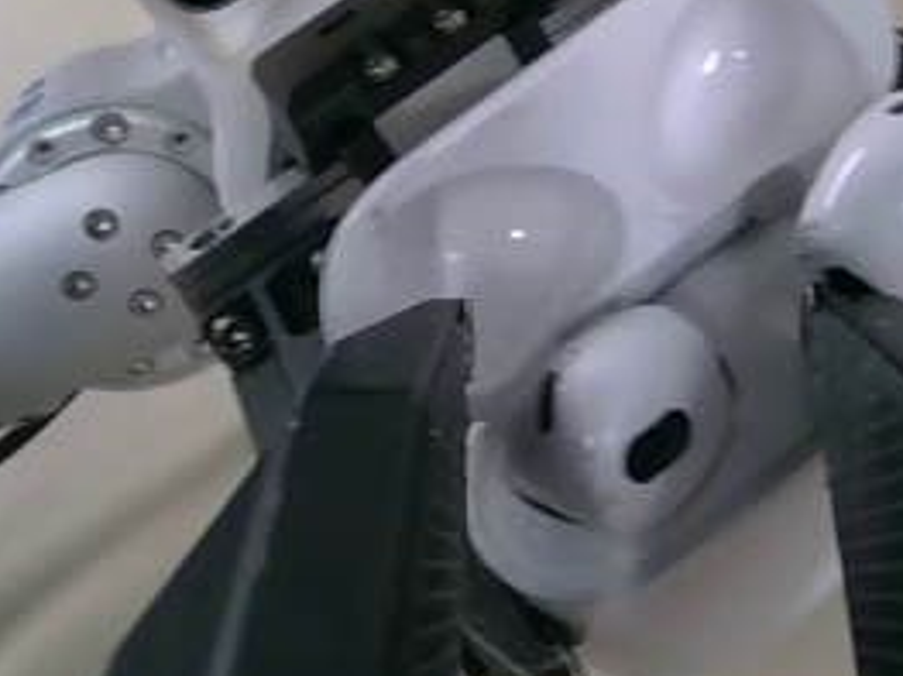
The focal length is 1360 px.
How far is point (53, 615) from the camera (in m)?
0.291
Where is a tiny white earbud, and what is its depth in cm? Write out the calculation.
Location: (619, 434)
Edge pixels: (575, 519), (682, 319)
Apparent size = √((682 - 575)² + (519 - 319)²) = 227 px
True size ≈ 1.9 cm
Distance = focal length · true size / apparent size = 1360 · 1.9 / 227 = 11.4 cm
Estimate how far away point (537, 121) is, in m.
0.117
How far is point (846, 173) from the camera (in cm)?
11.2
